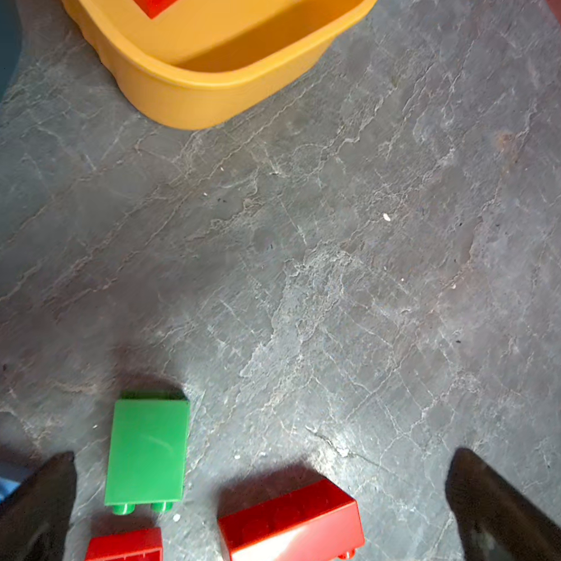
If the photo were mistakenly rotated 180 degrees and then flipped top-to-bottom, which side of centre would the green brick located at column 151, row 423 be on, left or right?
Right.
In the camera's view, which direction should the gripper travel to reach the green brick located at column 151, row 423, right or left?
Left.
